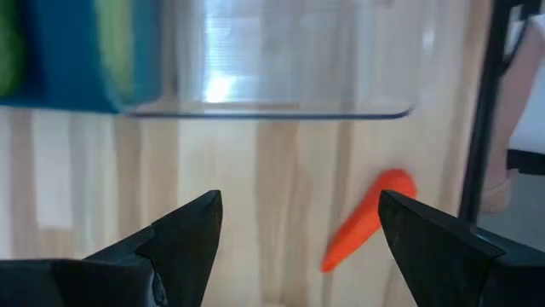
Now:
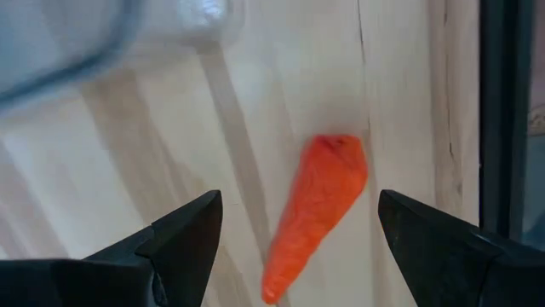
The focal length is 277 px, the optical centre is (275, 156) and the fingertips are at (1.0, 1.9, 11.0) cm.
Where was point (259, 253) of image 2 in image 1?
[326, 238]
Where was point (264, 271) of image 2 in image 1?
[325, 251]
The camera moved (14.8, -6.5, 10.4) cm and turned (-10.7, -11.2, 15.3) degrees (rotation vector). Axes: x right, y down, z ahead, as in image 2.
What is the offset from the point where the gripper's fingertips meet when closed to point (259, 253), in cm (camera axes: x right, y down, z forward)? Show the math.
Same point in image 1: (326, 238)
Lens distortion: small
Corrected for the turn = (326, 238) rotated by (10.7, 11.2, -15.3) degrees = (396, 164)
Parallax in x = 396 - 259 = 137 px
Pixels from centre = 396 - 275 = 121 px
Depth = (focal length * move right - pixels from centre * move ahead) / parallax = (277 * 14.8 - 121 * 10.4) / 137 = (4099.6 - 1258.4) / 137 = 2841.2 / 137 = 20.7 cm
Right of the camera = (x - centre x) * depth / focal length = (259 - 275) * 20.7 / 277 = -1.2 cm
Down from the camera = (y - centre y) * depth / focal length = (253 - 156) * 20.7 / 277 = 7.2 cm
From the fingertips = (right, down, depth) - fingertips = (-1.2, 7.2, 20.7) - (1.0, 1.9, 11.0) = (-2.2, 5.3, 9.7) cm
Is that point where the fingertips would close? no
